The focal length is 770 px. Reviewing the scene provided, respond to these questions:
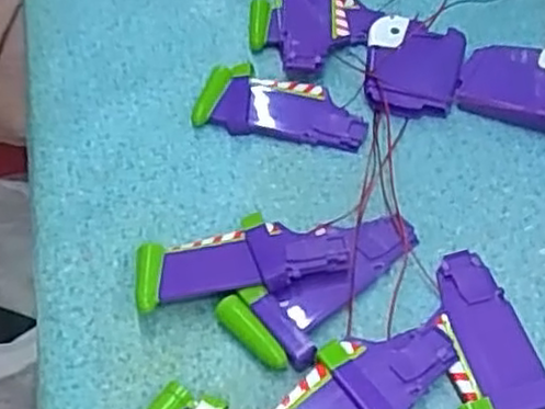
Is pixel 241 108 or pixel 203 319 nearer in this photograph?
pixel 203 319

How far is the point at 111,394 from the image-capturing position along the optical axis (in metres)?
0.318

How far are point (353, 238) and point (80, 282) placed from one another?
0.123 metres

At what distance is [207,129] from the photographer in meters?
0.403

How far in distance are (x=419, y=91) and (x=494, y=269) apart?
4.26 inches

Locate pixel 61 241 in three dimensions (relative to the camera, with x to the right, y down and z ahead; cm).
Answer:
(-9.6, 1.7, 37.0)

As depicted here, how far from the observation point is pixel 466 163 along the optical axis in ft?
1.204

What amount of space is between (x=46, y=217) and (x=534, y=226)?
23.0 cm

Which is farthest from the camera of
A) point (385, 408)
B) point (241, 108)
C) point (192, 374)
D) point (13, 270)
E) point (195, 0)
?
point (13, 270)

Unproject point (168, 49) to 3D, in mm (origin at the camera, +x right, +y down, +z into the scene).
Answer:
(-59, -89, 450)

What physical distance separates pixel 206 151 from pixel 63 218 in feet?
0.246

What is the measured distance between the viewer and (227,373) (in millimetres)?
317

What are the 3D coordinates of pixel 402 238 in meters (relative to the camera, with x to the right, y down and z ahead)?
(0.058, 0.015, 0.337)

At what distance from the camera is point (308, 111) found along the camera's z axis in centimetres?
39.7

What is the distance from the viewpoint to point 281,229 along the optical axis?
13.72 inches

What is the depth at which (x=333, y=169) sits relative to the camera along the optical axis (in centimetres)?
37.8

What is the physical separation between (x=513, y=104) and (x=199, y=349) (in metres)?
0.196

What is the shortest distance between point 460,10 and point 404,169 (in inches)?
4.72

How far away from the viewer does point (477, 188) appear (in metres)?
0.357

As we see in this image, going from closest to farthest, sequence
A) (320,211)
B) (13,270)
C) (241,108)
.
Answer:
(320,211) < (241,108) < (13,270)

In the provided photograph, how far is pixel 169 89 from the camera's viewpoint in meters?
0.424

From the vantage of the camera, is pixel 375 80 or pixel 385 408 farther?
pixel 375 80

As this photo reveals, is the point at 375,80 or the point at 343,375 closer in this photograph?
the point at 343,375
